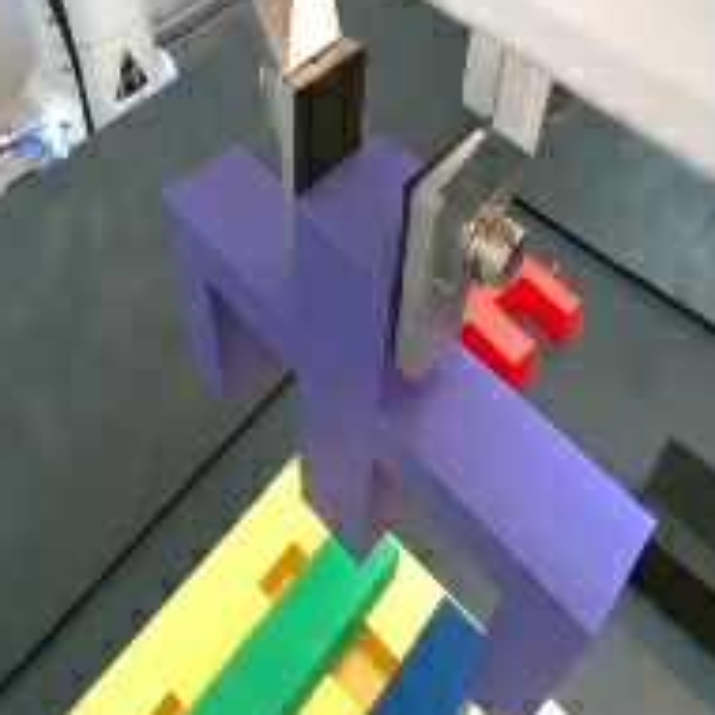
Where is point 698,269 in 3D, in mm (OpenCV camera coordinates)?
(322, -62, 574)

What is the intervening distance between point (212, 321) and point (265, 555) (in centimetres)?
19.4

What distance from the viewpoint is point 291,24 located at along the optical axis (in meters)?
0.136

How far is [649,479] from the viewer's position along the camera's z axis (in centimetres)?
46.9

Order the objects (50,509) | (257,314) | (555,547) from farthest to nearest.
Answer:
(50,509) → (257,314) → (555,547)

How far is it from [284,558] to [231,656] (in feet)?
0.205

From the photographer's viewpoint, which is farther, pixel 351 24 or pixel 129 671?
pixel 351 24

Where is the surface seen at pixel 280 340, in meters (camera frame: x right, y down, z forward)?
(-0.025, -0.004, 0.188)

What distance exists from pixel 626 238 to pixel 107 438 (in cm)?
50.7

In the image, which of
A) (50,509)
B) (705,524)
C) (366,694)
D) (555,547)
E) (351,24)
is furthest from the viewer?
(351,24)

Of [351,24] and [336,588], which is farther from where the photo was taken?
[351,24]

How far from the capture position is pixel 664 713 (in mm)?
392

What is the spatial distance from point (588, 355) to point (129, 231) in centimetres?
40.8

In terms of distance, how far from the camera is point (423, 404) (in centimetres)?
16.7

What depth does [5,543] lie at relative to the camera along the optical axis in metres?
0.386

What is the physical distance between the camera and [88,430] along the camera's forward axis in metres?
0.421

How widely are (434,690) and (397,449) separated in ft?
0.637

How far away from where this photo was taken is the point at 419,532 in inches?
18.01

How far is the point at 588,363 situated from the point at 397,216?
44.8 centimetres

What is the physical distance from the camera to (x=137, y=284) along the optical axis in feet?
1.470

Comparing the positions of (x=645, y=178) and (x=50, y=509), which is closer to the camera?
(x=50, y=509)

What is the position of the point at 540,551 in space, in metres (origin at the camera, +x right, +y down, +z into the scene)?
(0.045, 0.036, 0.146)

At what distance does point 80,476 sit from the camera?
1.368 feet
